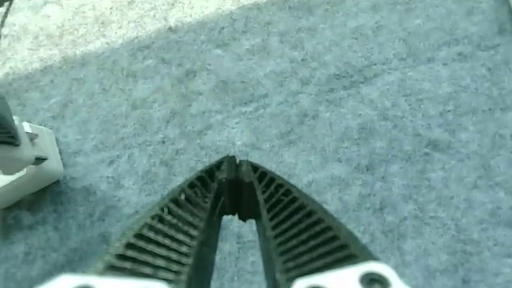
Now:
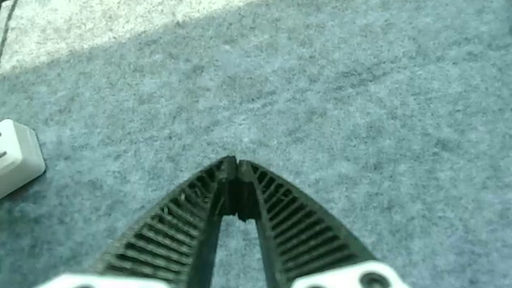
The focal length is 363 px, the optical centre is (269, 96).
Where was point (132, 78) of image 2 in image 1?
[125, 84]
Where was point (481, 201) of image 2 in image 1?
[472, 200]
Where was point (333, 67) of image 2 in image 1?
[325, 69]
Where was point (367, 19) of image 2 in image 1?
[358, 21]
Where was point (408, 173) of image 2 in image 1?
[399, 174]
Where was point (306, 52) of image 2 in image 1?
[297, 55]
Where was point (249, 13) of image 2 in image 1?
[241, 17]
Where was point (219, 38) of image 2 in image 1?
[211, 42]
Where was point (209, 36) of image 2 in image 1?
[201, 40]
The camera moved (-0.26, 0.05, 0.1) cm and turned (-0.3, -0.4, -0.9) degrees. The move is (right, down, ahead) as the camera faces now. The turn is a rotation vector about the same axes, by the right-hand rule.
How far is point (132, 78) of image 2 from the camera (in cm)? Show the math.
Same point in image 1: (125, 84)
Lens distortion: small
Corrected for the turn = (125, 84) rotated by (0.3, 0.4, 0.9) degrees = (128, 80)
Shift in x = 128 - 132 = -4 px, too small to triangulate
Estimated depth ~ 20.9 cm
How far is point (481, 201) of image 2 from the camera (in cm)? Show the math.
Same point in image 1: (472, 200)
Lens distortion: small
Corrected for the turn = (472, 200) rotated by (0.3, 0.4, 0.9) degrees = (473, 202)
Shift in x = 473 - 481 = -8 px, too small to triangulate
Estimated depth ~ 15.5 cm
